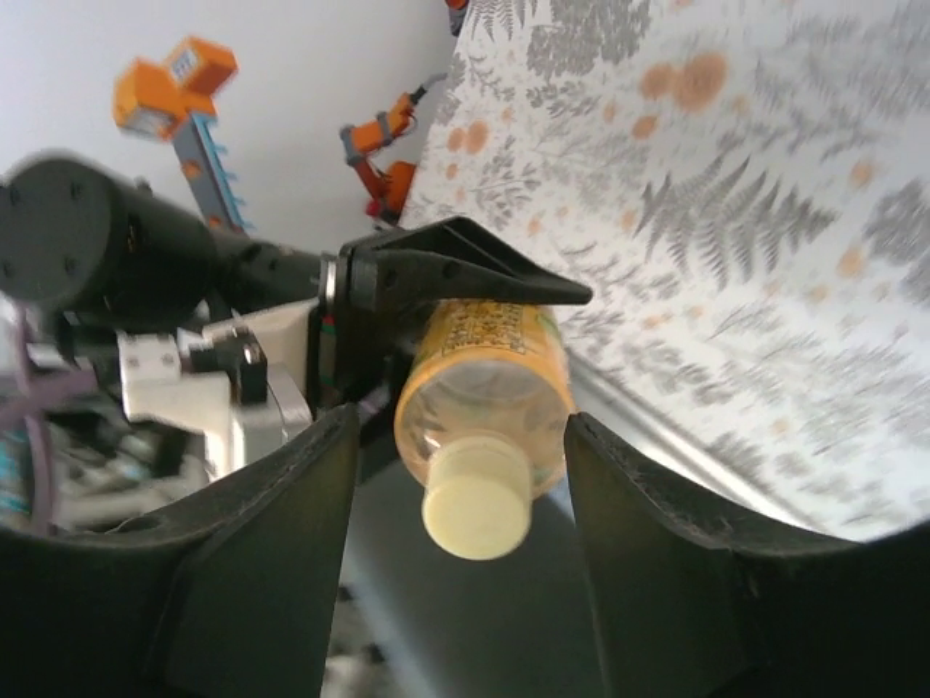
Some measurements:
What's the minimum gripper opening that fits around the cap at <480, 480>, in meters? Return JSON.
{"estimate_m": 0.029}
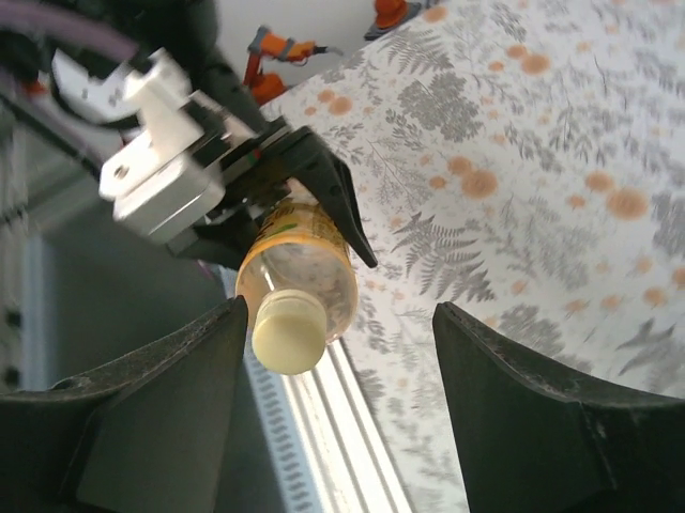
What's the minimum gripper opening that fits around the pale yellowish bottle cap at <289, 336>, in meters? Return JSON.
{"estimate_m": 0.029}
